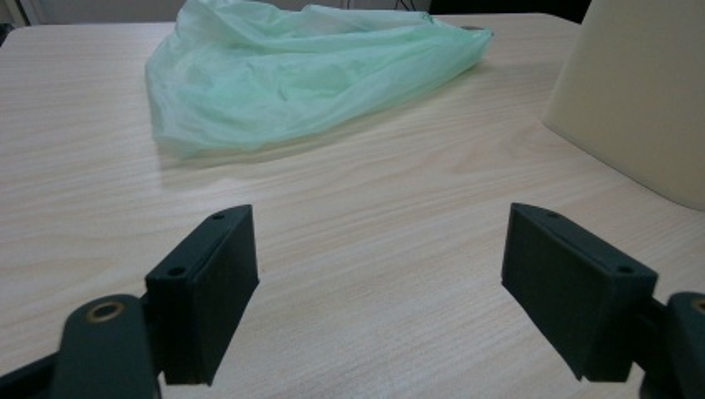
lens-to-point at column 594, row 369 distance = 7.1 centimeters
depth order the point at column 621, row 281 vs the point at column 526, row 281 - farther = the point at column 526, row 281
Distance (the point at column 369, row 130, the point at column 526, row 281) = 20.1 centimeters
range to the point at column 369, row 130 = 27.6 centimeters
nearer of the point at column 626, row 54 and the point at column 569, row 348 = the point at column 569, row 348
lens-to-point at column 60, row 255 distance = 16.3 centimeters
the point at column 626, row 54 / the point at column 594, row 369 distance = 26.1 centimeters
